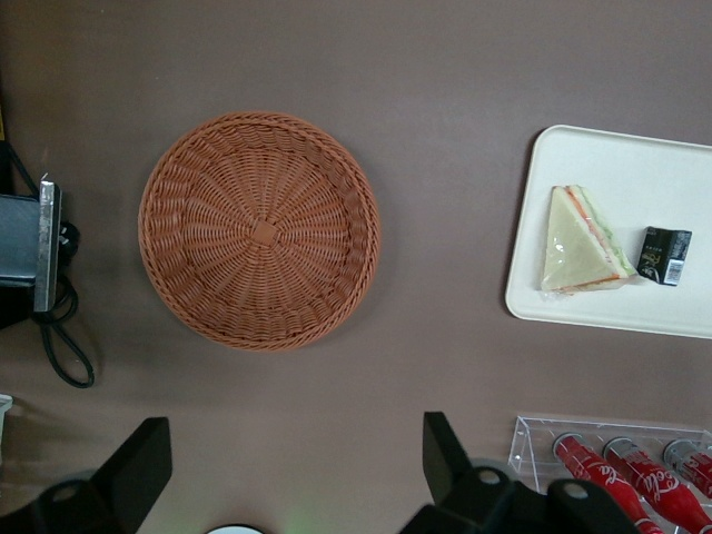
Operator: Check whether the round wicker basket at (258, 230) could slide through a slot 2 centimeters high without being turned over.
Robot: no
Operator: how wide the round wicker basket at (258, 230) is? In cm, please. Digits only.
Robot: 29.5
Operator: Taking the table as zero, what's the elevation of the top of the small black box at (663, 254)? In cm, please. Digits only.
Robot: 5.6
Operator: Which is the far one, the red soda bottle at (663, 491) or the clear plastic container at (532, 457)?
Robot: clear plastic container
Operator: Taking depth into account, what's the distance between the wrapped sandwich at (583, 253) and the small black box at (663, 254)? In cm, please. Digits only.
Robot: 9.4
